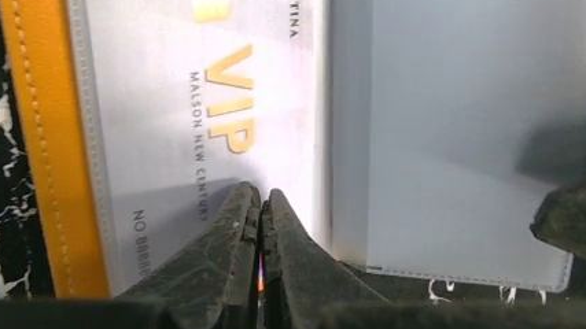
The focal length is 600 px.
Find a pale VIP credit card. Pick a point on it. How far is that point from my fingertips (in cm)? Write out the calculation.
Where the fingertips would meet: at (258, 198), depth ≈ 14.9 cm
Pale VIP credit card: at (195, 39), depth ≈ 13.0 cm
Forward = object depth - fingertip depth = 13.0 - 14.9 = -1.9 cm
Right of the fingertips ≈ -1.3 cm
Down from the fingertips ≈ -3.7 cm
Total distance = sqrt(forward^2 + right^2 + down^2) = sqrt((-1.9)^2 + (-1.3)^2 + (-3.7)^2) = 4.4 cm
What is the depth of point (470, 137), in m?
0.144
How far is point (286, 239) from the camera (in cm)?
10.6
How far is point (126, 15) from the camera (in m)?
0.121
